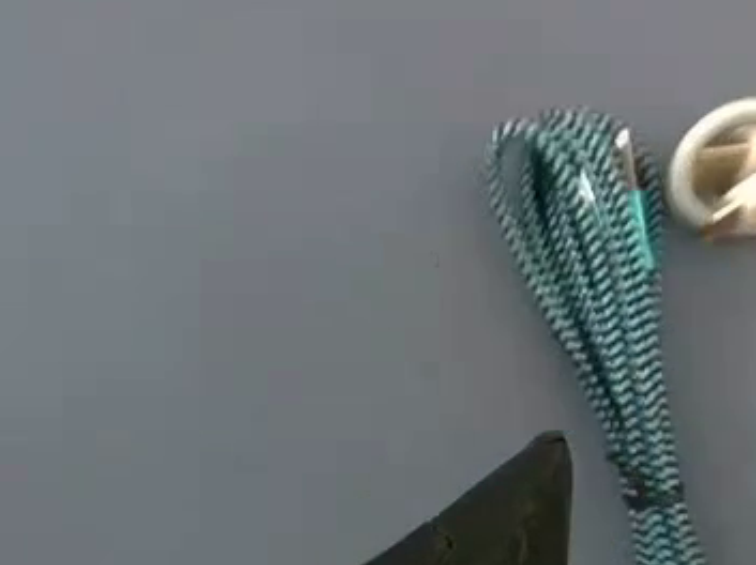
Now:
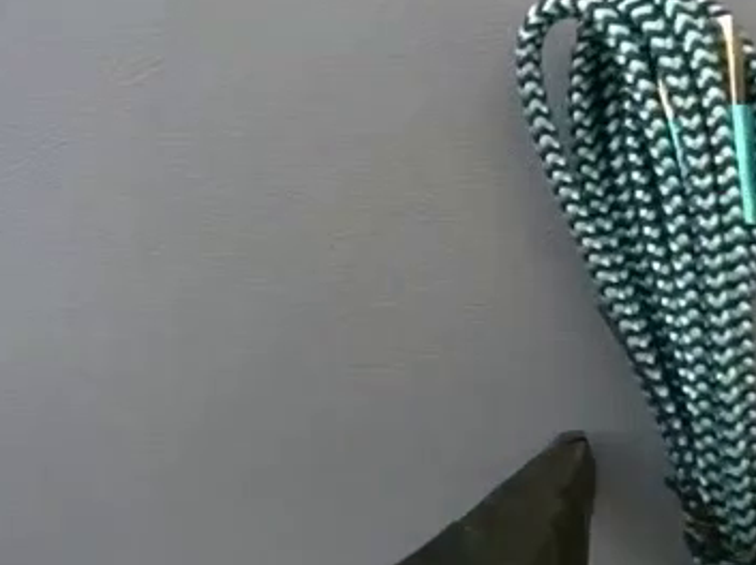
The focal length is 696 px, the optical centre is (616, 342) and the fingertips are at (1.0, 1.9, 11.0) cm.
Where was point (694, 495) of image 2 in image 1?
[627, 462]
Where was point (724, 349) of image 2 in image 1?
[640, 357]
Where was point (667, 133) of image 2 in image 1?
[592, 213]
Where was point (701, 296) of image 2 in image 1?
[621, 321]
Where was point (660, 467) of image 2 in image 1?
[601, 445]
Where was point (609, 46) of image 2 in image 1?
[548, 155]
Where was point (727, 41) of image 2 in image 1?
[626, 148]
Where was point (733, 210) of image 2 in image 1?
[639, 261]
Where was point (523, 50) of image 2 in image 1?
[490, 159]
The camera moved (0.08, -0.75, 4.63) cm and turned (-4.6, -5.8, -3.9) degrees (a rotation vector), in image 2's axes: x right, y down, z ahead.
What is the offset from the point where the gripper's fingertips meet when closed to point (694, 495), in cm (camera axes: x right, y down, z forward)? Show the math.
In image 1: (627, 462)
Lens distortion: small
Without the rotation = (627, 462) rotated by (4.6, 5.8, 3.9) degrees = (691, 409)
Shift in y = 409 − 495 = -86 px
Pixels from centre = 409 − 342 = 67 px
Depth = (focal length × move down − pixels from centre × move ahead) / shift = (696 × (-0.75) − 67 × 4.63) / (-86) = (-522 − 310.21) / (-86) = -832.21 / (-86) = 9.7 cm
Right of the camera = (x − centre x) × depth / focal length = (694 − 616) × 9.7 / 696 = 1.1 cm
Down from the camera = (y − centre y) × depth / focal length = (495 − 342) × 9.7 / 696 = 2.1 cm
Offset = (right, down, depth) − fingertips = (1.1, 2.1, 9.7) − (1.0, 1.9, 11.0) = (0.1, 0.2, -1.3) cm
Would the fingertips close on that exact spot? yes
